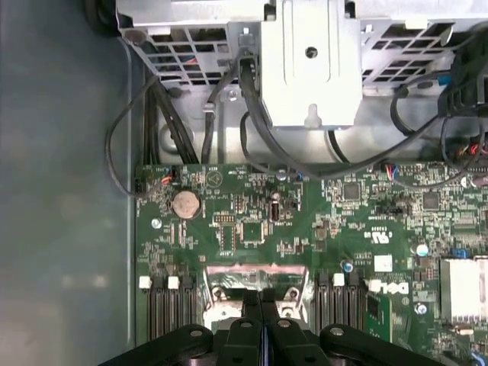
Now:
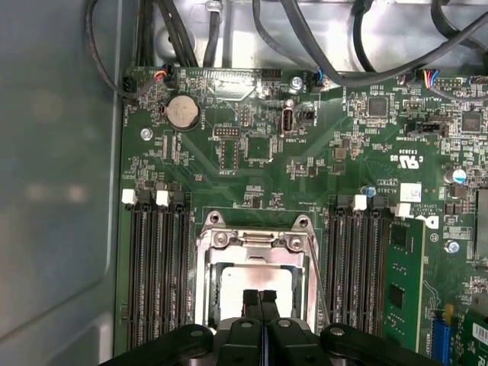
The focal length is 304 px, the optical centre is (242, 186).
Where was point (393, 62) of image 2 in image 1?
[364, 146]
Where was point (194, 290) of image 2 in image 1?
hidden
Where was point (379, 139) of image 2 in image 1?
[354, 219]
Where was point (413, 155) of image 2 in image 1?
[384, 232]
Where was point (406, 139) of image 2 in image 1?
[377, 218]
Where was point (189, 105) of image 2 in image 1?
[191, 199]
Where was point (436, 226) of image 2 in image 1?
[406, 291]
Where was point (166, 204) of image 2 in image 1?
[176, 287]
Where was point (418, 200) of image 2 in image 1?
[390, 269]
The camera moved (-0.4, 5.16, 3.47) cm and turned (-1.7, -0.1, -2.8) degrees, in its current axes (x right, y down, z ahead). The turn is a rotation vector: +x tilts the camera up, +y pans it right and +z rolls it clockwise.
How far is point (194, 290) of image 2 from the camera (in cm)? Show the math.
In image 1: hidden, so can't triangulate
Estimated depth ≈ 19.2 cm
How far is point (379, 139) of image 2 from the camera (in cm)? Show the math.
In image 1: (354, 219)
Lens distortion: small
Corrected for the turn = (354, 219) rotated by (1.7, 0.1, 2.8) degrees = (353, 215)
Shift in y = 215 - 139 = 76 px
Pixels from centre = 215 - 186 = 29 px
Depth = (focal length · move down - pixels from centre · move ahead) / shift = (304 · 5.16 - 29 · 3.47) / 76 = (1568.64 - 100.63) / 76 = 1468.01 / 76 = 19.3 cm
